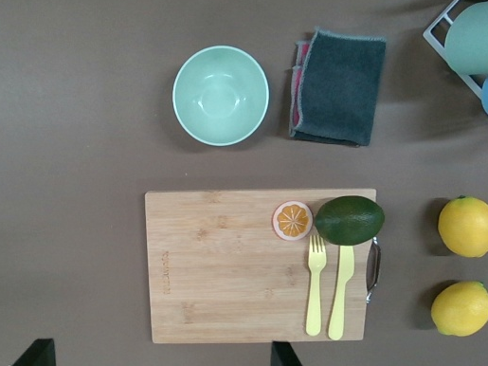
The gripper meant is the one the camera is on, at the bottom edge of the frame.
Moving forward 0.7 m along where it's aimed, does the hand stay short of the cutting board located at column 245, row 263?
Nope.
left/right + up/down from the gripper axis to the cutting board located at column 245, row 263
Right 0.096 m; down 0.052 m.
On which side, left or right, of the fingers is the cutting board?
right
